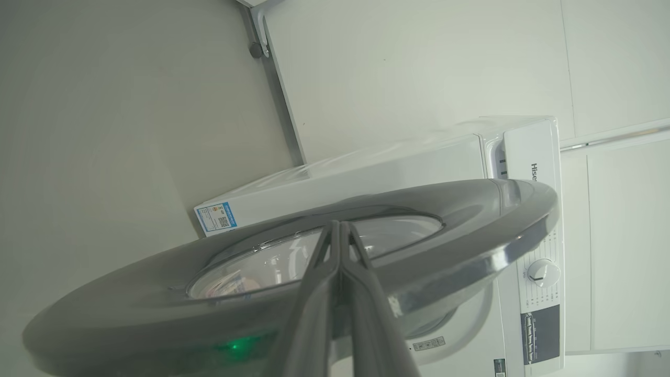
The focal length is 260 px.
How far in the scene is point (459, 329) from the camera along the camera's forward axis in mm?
527

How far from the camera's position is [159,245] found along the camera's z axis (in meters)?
0.556

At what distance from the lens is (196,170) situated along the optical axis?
0.701 metres

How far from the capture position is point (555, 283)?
0.422 m

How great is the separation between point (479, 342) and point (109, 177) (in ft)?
2.718

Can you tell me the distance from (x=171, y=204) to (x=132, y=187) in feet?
0.314

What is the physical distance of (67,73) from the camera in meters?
0.468

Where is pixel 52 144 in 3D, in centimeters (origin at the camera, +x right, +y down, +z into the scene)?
(-49.2, -6.7, 42.0)

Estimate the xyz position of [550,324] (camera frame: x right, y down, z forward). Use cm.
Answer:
(39.2, 25.8, 45.0)

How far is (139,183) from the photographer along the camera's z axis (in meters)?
0.551

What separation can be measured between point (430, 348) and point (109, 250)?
2.242ft

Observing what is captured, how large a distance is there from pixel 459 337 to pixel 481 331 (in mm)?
47

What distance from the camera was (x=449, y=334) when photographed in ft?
1.783

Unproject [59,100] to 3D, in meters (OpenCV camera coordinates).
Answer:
(-0.507, -0.151, 0.444)

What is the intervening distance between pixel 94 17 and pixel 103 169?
0.362 m

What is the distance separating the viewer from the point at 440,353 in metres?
0.566

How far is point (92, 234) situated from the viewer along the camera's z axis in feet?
1.455

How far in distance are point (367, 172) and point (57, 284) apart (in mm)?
528
